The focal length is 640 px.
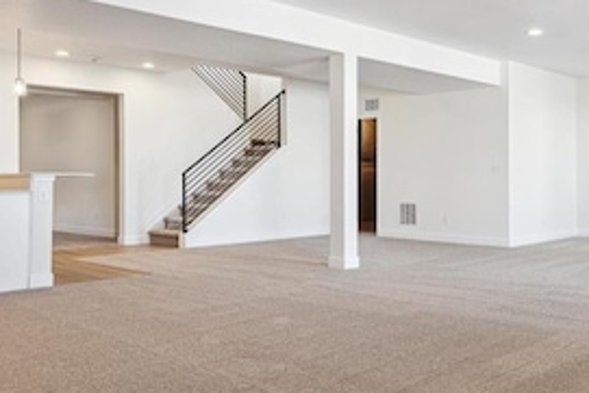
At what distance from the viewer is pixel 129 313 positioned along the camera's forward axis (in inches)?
210

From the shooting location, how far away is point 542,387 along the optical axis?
306 centimetres

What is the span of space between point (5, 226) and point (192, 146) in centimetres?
558

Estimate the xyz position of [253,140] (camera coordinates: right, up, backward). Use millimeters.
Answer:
(-708, 1078, -12583)

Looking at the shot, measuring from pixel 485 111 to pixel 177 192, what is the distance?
5588mm

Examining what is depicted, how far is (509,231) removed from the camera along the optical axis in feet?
31.0

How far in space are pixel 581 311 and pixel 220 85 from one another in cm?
917

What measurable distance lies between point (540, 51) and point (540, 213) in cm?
275

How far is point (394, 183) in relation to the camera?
37.5 ft

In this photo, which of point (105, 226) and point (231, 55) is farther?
point (105, 226)

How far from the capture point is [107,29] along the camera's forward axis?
22.1 ft

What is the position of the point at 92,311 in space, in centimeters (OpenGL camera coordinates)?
(-157, -93, -549)

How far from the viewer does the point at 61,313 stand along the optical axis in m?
5.43

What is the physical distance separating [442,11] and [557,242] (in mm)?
4888

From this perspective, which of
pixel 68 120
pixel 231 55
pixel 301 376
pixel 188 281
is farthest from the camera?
pixel 68 120

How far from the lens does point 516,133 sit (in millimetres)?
9619

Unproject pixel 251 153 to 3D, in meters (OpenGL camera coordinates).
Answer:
(-0.73, 0.81, -12.32)

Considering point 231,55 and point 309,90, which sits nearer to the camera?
point 231,55

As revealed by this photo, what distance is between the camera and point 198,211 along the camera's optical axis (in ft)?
36.3

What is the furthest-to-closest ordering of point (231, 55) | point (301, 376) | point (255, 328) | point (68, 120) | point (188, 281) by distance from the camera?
point (68, 120) > point (231, 55) > point (188, 281) > point (255, 328) > point (301, 376)

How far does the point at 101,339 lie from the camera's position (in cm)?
450

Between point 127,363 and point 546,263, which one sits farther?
point 546,263

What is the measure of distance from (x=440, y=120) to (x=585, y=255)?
11.4ft
